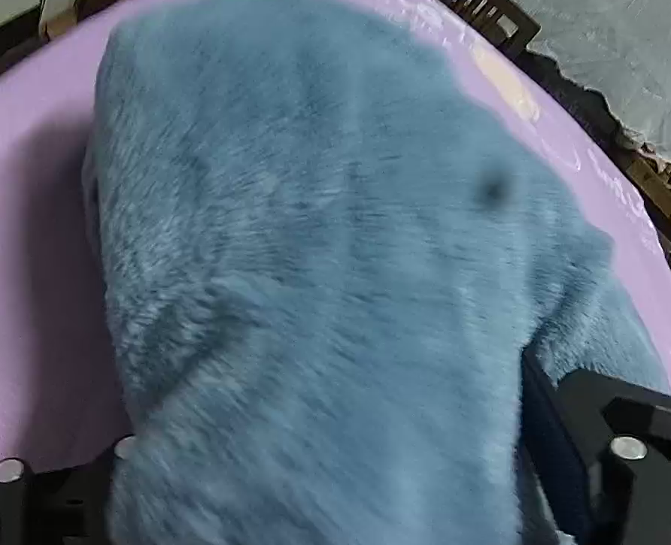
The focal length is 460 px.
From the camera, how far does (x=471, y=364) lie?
9.0cm

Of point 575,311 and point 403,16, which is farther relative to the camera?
point 403,16

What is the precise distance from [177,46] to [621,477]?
5.76 inches

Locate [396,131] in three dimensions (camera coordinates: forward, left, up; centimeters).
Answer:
(11.6, -1.5, 3.7)

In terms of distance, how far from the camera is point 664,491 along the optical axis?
0.060 meters

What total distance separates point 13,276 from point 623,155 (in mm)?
1684

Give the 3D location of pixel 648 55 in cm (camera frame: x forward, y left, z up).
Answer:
(107.5, -96.7, 66.6)

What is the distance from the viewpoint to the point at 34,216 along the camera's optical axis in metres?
0.122

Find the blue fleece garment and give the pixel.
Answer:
(320, 298)

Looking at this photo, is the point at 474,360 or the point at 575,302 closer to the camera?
the point at 474,360

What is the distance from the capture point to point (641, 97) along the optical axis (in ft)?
3.874

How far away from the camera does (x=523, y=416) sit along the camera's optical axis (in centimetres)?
9.3

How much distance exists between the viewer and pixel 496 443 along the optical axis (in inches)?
3.30

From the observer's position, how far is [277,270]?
0.291ft

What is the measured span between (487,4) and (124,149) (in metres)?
1.130

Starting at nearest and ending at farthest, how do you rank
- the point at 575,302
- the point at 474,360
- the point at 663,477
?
the point at 663,477 → the point at 474,360 → the point at 575,302

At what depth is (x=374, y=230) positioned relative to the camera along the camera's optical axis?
98 millimetres
